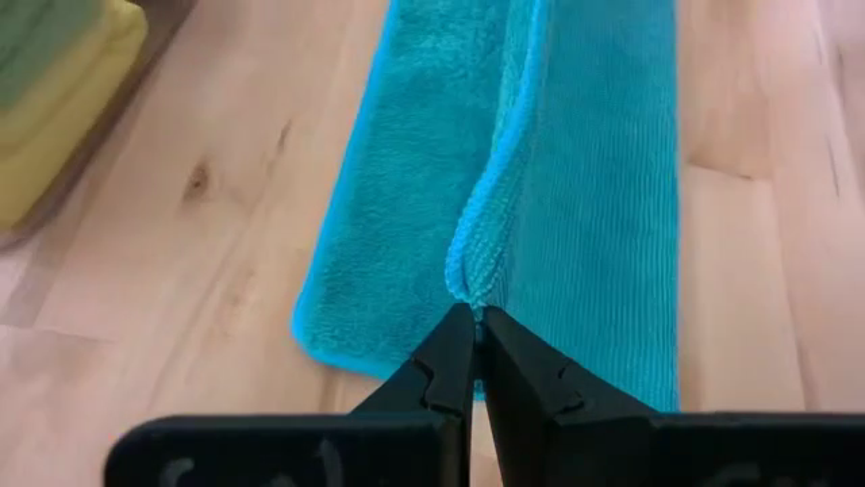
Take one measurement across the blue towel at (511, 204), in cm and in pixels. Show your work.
Physical span ≈ 15.2 cm
Edges: (331, 204), (676, 204)
Apparent span = 676 − 331 = 345 px
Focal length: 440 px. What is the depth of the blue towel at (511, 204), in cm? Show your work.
Distance from the camera = focal length × physical span ÷ apparent span = 440 × 15.2 ÷ 345 = 19.4 cm
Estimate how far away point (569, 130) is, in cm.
20.2
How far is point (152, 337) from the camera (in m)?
0.155
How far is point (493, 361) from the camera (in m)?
0.085
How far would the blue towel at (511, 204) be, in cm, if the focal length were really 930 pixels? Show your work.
Distance from the camera = focal length × physical span ÷ apparent span = 930 × 15.2 ÷ 345 = 41.0 cm
